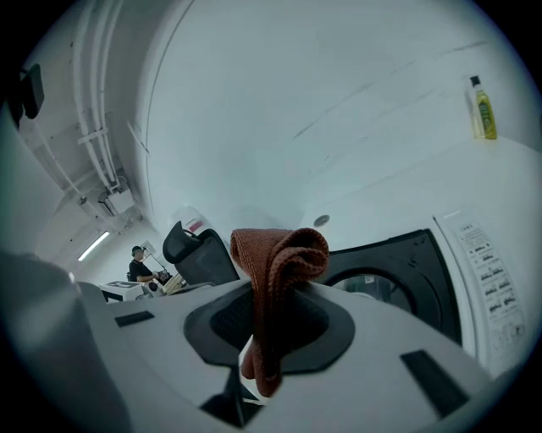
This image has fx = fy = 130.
The point at x=340, y=181 and the cloth at x=277, y=272 sit about 503 millimeters from each other.
The point at x=348, y=168 and the point at x=201, y=241 sit about 751 millimeters from each other.
The point at x=323, y=114 and the point at x=235, y=124 sit about 387 millimeters from each other.
The point at x=168, y=182 and the point at x=318, y=178 sit about 1477 millimeters from each other.
